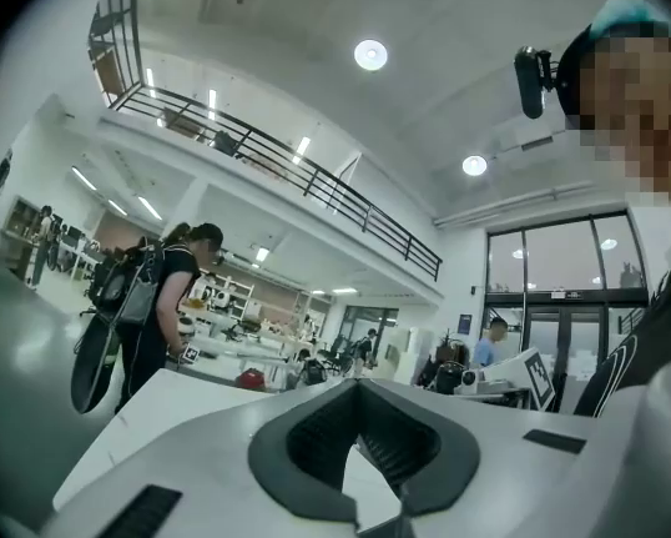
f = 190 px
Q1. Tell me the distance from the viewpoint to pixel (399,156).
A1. Looks like 4.11 m.

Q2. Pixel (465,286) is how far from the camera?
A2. Approximately 3.85 m.

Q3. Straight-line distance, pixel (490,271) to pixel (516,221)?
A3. Around 1.38 m.

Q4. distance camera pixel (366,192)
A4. I'd estimate 3.89 m.

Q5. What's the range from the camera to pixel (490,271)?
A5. Roughly 3.70 m from the viewpoint.

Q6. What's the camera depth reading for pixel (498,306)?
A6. I'd say 3.23 m.

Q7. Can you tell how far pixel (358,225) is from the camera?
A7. About 3.59 m.

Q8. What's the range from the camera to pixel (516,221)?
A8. Its depth is about 3.27 m.

